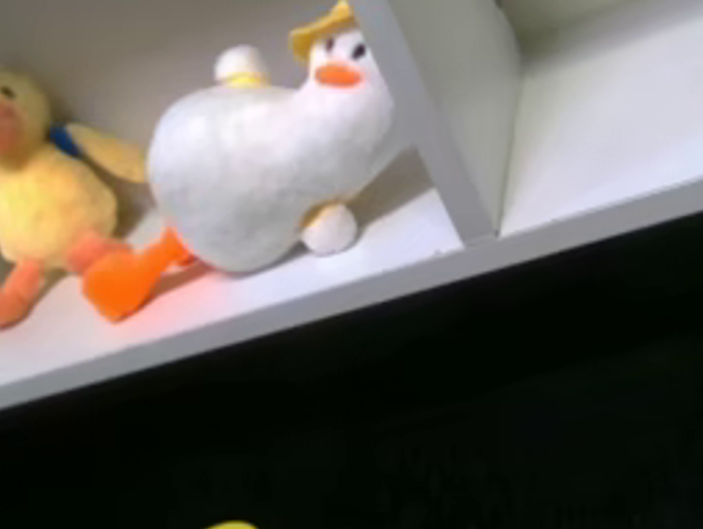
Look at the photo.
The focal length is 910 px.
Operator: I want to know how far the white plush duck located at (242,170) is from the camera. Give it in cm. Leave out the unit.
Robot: 35.0
